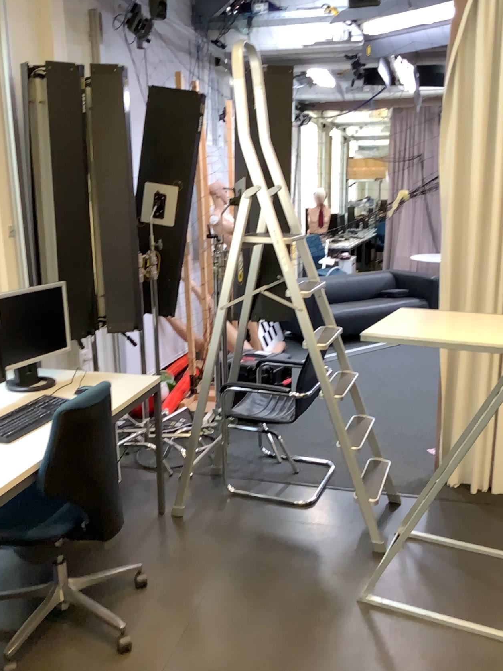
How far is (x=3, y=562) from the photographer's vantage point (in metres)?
2.67

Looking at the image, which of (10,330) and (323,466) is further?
(323,466)

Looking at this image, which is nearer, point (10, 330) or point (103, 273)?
point (10, 330)

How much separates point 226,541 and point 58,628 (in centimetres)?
86

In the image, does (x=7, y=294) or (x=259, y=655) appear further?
(x=7, y=294)

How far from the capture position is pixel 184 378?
15.4 feet

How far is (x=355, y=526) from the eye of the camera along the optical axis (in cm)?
313

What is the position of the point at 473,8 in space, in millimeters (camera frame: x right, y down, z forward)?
(1040, -1532, 2991)

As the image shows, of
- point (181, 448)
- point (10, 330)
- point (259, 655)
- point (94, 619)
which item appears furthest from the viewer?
point (181, 448)

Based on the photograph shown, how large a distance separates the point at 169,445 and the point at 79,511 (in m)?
1.45

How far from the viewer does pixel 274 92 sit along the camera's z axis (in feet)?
10.8

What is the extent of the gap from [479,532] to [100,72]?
285 cm

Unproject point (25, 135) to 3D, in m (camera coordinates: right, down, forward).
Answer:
(-1.16, -1.03, 3.31)

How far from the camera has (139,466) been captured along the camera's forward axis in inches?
154

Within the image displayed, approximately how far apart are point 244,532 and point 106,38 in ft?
10.6

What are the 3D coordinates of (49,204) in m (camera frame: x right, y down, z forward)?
(-1.04, -0.68, 3.31)

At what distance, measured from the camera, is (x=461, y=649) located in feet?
7.44

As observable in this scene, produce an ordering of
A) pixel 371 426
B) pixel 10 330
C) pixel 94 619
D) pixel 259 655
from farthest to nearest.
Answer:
pixel 371 426 > pixel 10 330 > pixel 94 619 > pixel 259 655

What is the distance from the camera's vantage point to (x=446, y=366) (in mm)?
3457

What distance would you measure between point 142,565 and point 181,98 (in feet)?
8.33

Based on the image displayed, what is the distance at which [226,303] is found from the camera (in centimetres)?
306

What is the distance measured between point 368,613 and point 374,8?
3.03 meters

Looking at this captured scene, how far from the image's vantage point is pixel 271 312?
3.50m
